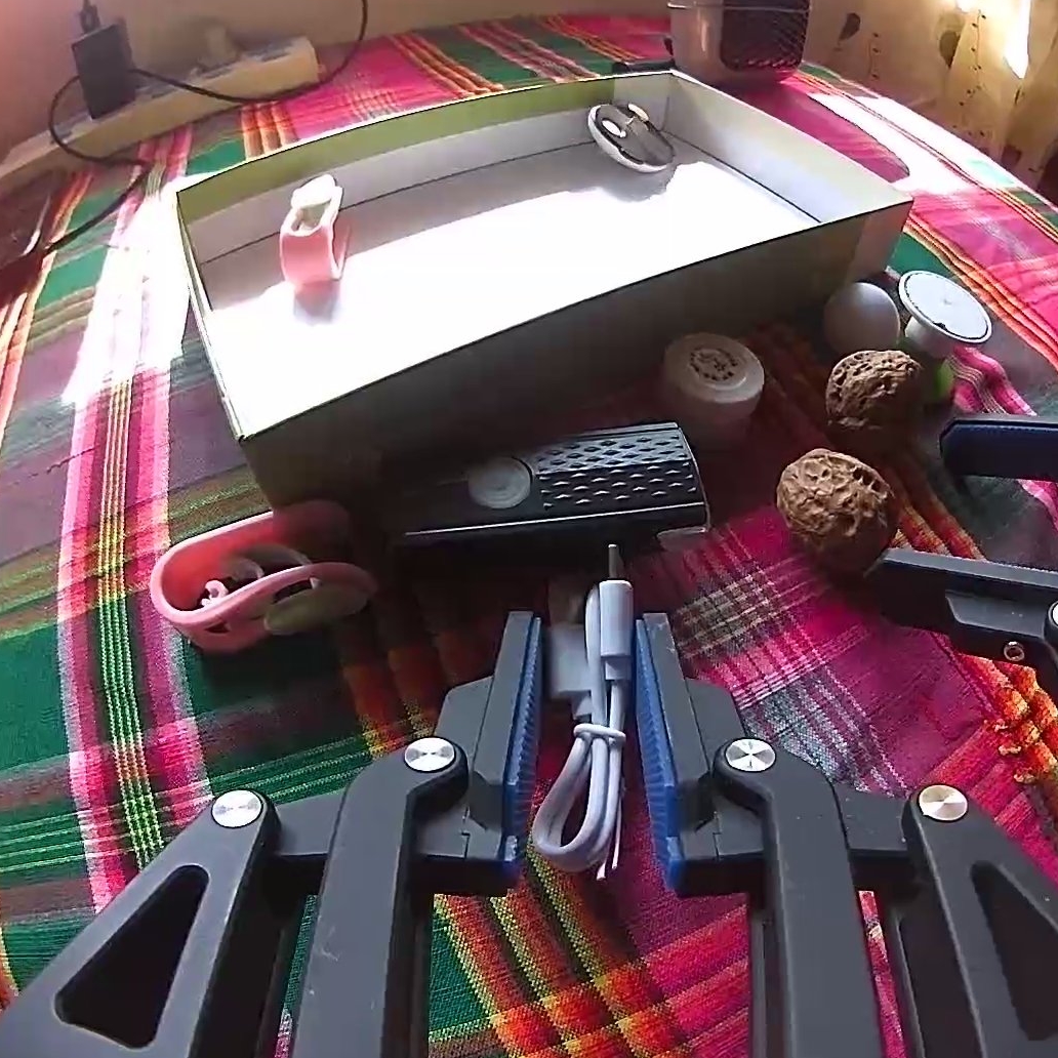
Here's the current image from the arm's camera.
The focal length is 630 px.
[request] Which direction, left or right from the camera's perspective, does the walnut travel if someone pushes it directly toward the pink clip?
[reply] Left
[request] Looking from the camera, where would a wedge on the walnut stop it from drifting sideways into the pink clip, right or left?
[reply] Left
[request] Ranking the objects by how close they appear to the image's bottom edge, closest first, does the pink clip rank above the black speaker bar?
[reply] No
